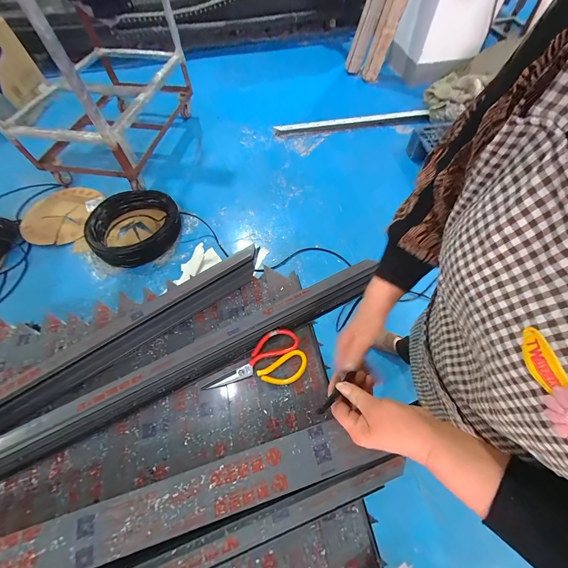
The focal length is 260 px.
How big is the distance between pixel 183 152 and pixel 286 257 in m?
1.15

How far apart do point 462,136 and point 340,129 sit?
1.88 meters

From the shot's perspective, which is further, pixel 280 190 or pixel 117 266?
pixel 280 190

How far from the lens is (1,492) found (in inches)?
17.53

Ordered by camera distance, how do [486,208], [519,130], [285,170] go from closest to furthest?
[519,130] < [486,208] < [285,170]

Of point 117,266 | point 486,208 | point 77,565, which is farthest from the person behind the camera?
point 117,266

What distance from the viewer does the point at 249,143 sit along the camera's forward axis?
6.125ft

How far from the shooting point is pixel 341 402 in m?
0.33

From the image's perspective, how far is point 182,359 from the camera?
483mm

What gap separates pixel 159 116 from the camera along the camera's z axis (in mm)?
1953

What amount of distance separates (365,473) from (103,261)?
1491 mm

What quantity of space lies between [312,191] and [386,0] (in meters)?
1.58

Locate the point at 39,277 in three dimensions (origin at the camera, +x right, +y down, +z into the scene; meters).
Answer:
(-1.157, -0.032, 1.239)

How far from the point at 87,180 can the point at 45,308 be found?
895 millimetres

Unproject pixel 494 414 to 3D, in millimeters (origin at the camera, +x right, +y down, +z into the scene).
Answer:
(185, 114, 230)

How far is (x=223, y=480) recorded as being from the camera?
0.39m

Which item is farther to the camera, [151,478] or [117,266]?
[117,266]

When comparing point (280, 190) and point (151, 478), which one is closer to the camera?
point (151, 478)

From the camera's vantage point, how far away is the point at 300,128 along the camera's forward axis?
6.075ft

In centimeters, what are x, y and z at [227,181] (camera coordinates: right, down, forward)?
(-36.7, -67.2, 171.6)

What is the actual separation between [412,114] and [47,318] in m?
2.48

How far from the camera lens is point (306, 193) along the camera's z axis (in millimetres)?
1626

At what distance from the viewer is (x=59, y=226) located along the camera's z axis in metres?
1.55
